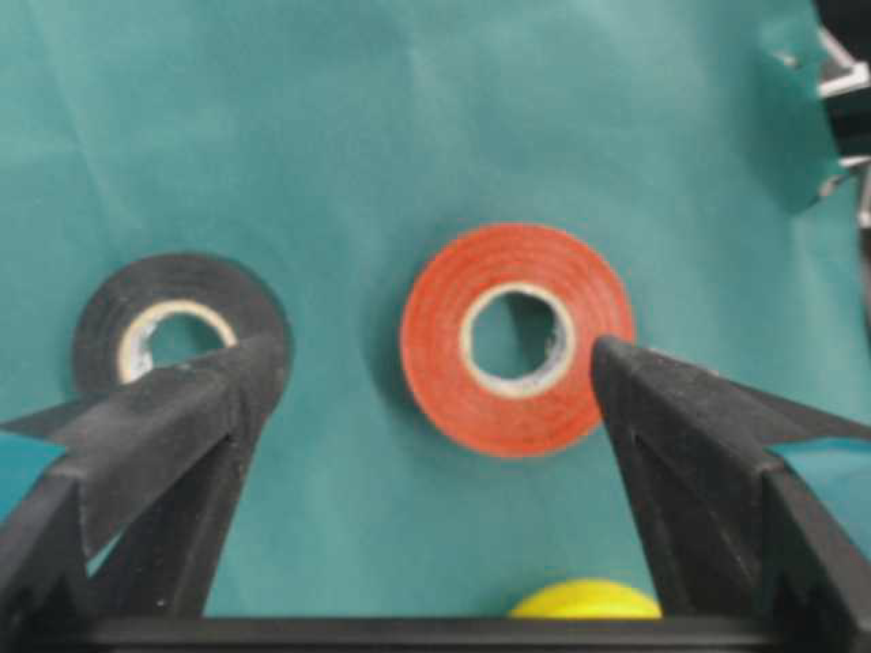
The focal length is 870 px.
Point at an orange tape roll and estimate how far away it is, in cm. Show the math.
Pixel: (542, 411)
Edge pixels: (468, 447), (556, 230)
Apparent size = sqrt((556 - 468)**2 + (447 - 230)**2) = 234 px
Real size ~ 7.5 cm
Distance = focal length * real size / apparent size = 870 * 7.5 / 234 = 27.9 cm
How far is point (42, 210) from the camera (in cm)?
28.6
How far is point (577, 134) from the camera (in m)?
0.289
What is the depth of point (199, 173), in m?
0.287
